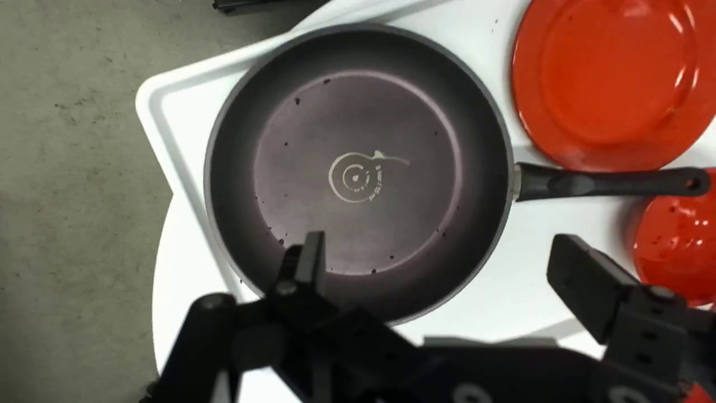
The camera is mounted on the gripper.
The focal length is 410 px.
Pixel column 344, row 278 nearer to the lens than pixel column 100, row 155? Reply YES or NO. -> YES
What's the depth to pixel column 465, row 278? No need to be exact. -> 45 centimeters
Quick one: pixel column 116, row 121 or pixel column 409, row 85, which is farther out from the camera? -> pixel column 116, row 121
